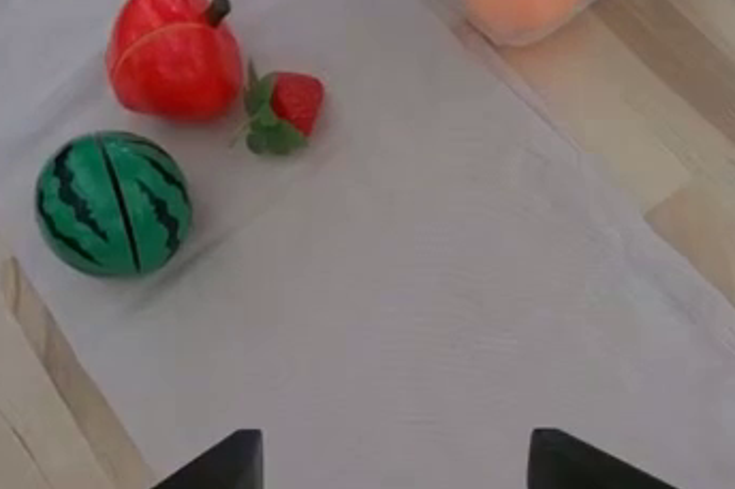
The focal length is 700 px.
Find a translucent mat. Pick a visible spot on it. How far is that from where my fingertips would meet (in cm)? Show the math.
Where the fingertips would meet: at (408, 456), depth ≈ 10.9 cm
Translucent mat: at (520, 355), depth ≈ 28.6 cm
Forward = object depth - fingertip depth = 28.6 - 10.9 = 17.7 cm
Right of the fingertips ≈ 6.3 cm
Down from the fingertips ≈ -1.2 cm
Distance = √(forward² + right² + down²) = √(17.7² + 6.3² + (-1.2)²) = 18.8 cm
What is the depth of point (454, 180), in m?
0.306
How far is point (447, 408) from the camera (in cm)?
28.7
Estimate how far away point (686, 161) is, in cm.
29.2
